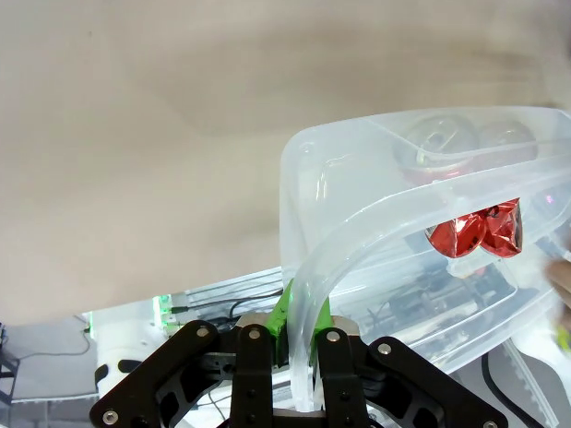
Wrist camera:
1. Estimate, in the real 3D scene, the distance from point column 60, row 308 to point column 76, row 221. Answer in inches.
6.9 inches
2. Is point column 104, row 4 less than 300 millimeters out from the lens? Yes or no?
yes
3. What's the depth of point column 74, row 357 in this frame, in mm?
1940 millimeters
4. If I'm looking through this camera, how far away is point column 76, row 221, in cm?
31.0 centimeters
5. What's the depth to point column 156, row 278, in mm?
400 millimeters
